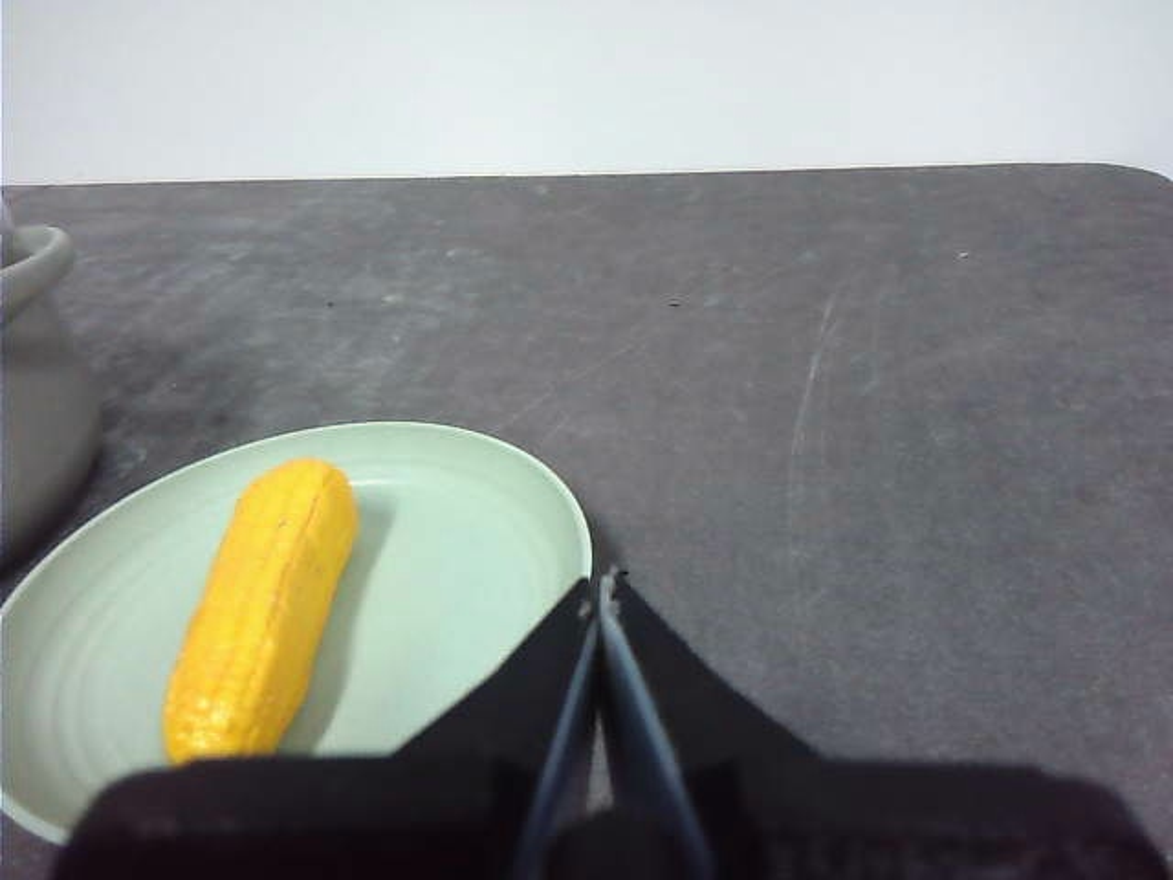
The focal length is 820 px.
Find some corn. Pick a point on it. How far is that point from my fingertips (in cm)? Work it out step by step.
Where the fingertips would meet: pixel (600, 597), depth ≈ 13.4 cm
Corn: pixel (242, 673), depth ≈ 23.7 cm
Ahead = object depth − fingertip depth = 23.7 − 13.4 = 10.3 cm
Right of the fingertips ≈ -10.2 cm
Down from the fingertips ≈ 4.2 cm
Straight-line distance = √(ahead² + right² + down²) = √(10.3² + (-10.2)² + 4.2²) = 15.1 cm
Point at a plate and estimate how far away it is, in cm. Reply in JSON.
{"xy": [473, 539], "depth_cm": 32.4}
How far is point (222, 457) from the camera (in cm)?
35.0
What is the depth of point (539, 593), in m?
0.295
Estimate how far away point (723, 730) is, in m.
0.084
